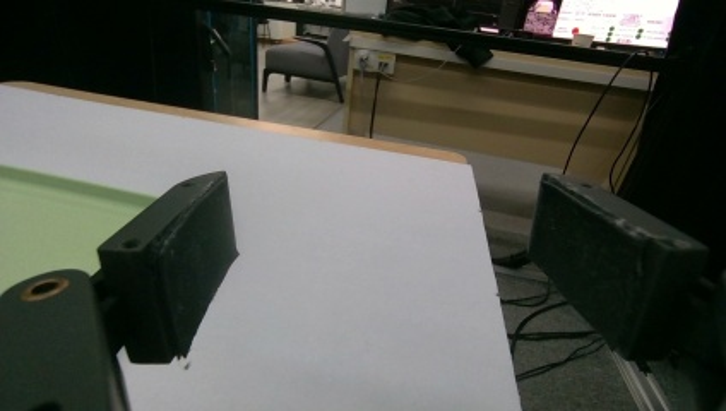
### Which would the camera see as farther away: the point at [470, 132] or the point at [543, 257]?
the point at [470, 132]

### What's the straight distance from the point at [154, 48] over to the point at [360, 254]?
about 142 centimeters

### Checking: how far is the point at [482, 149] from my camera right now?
about 156 centimeters

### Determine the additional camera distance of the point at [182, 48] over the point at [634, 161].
about 27 centimeters

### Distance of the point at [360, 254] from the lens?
about 27 centimeters

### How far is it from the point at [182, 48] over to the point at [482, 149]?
about 124 centimeters

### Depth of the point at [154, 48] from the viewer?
about 133 centimeters

